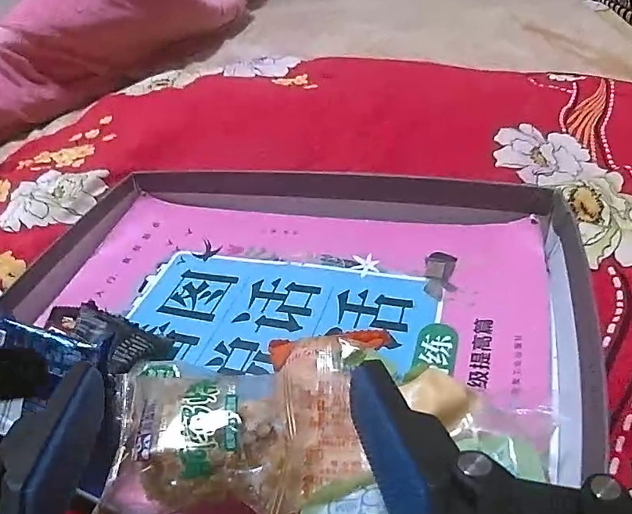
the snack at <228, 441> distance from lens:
13.7 centimetres.
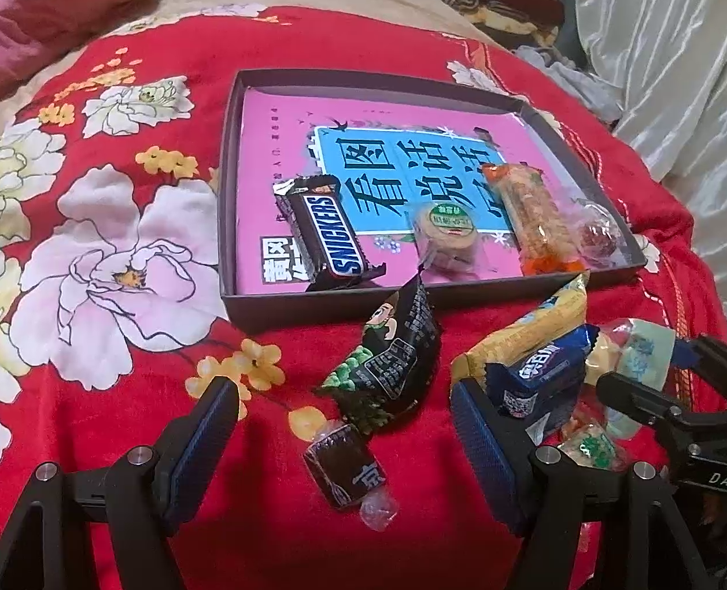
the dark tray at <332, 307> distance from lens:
15.4 centimetres.
